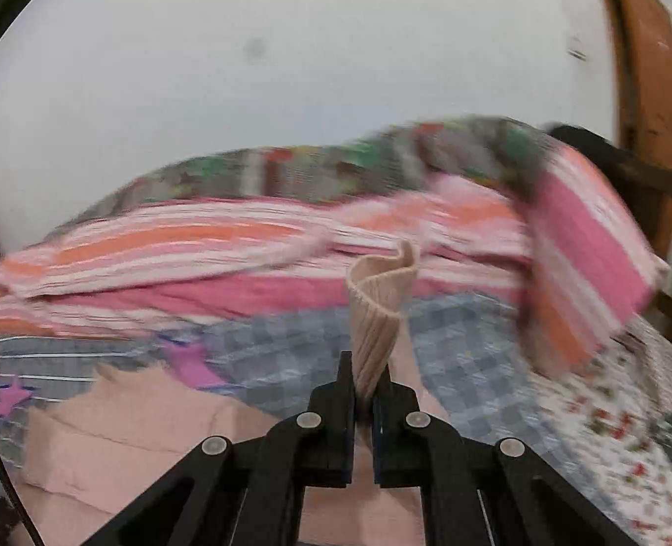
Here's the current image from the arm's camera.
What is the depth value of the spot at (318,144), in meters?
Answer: 0.525
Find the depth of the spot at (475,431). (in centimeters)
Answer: 26.5
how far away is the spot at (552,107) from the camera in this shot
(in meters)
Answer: 0.481
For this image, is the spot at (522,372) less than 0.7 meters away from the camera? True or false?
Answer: true
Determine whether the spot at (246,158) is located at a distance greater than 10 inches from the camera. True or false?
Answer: true
